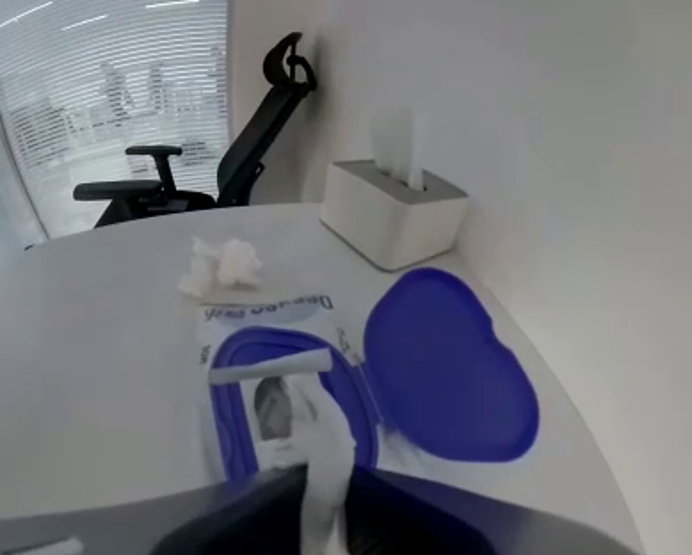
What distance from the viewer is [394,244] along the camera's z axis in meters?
0.253

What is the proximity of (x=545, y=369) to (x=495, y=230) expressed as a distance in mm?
147

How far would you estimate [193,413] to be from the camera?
0.430 feet

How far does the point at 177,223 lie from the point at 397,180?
24.2 centimetres

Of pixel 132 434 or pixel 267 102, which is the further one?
pixel 267 102

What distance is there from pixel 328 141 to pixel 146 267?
60.1 cm

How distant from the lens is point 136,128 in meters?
1.367

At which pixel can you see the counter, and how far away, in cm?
[95,369], 13.6 cm

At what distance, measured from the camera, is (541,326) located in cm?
22.5

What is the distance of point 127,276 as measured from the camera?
205 millimetres

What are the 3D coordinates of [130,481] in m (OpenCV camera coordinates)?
(-0.118, 0.104, 0.093)

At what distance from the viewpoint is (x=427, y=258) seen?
0.298 meters

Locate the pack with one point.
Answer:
(223, 420)

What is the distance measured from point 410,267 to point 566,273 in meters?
0.147

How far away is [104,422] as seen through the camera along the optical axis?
0.112 m

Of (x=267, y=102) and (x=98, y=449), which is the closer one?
(x=98, y=449)

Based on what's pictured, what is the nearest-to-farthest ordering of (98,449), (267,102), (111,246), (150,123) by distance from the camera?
(98,449), (111,246), (267,102), (150,123)

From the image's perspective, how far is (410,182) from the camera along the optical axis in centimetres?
26.4

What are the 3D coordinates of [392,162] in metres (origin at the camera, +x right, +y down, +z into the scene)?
(0.047, -0.119, 0.276)
